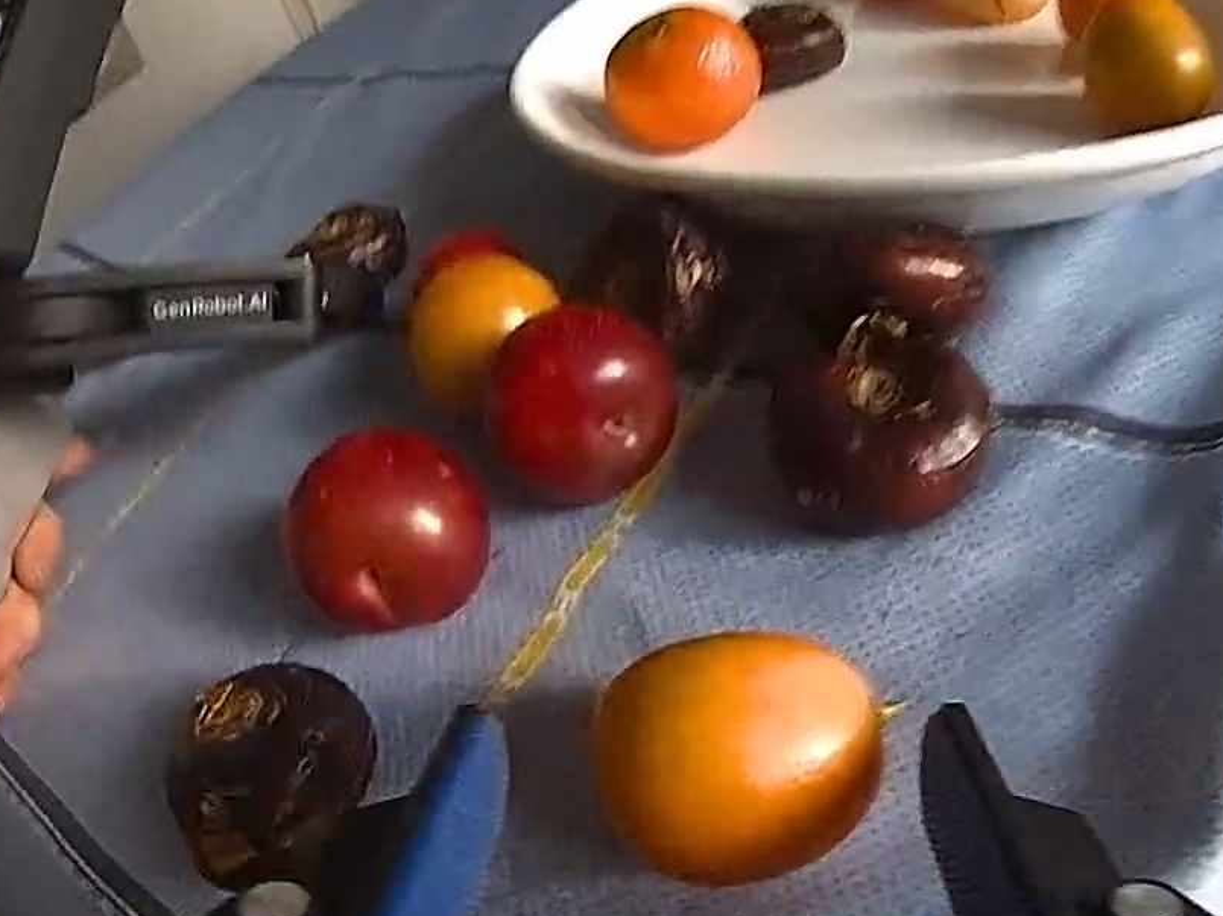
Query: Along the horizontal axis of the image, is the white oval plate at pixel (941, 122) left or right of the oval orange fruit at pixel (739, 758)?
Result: Right
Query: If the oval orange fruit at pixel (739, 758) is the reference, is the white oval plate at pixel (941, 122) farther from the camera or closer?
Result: Farther
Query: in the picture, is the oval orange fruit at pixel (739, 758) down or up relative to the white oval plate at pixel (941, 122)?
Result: Down
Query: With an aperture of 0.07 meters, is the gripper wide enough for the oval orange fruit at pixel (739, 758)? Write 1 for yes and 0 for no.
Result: 1
